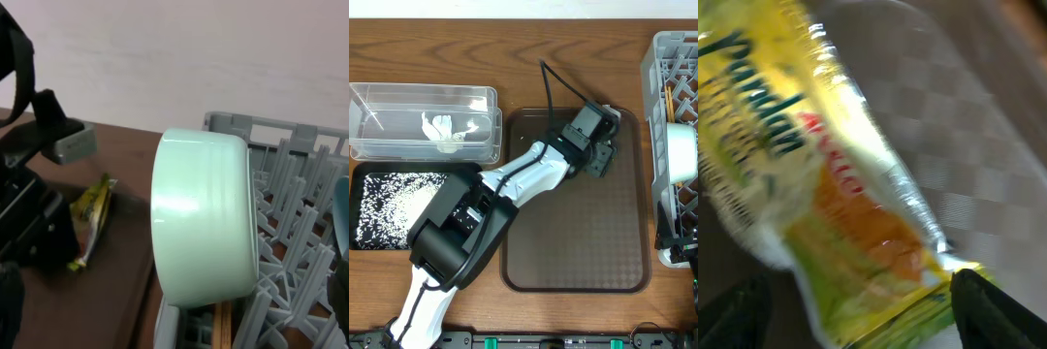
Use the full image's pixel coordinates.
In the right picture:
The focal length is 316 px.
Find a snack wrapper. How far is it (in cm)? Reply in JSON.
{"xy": [808, 184], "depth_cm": 8.7}
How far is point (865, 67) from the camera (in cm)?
11.8
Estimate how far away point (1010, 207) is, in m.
0.118
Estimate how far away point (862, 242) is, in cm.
8.8
